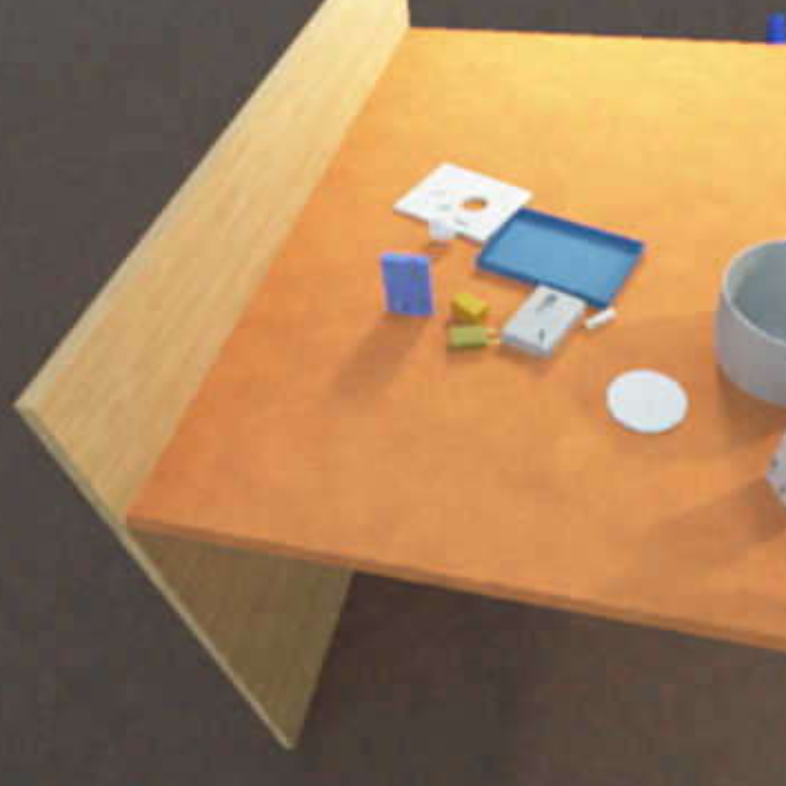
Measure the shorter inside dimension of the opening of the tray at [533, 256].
0.135 metres
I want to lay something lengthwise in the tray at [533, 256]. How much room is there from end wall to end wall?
0.195 metres
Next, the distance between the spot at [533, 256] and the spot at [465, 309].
0.162 metres
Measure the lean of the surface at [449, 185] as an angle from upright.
88°
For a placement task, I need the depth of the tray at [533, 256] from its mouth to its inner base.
0.015 metres
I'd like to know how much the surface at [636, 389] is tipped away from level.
0°
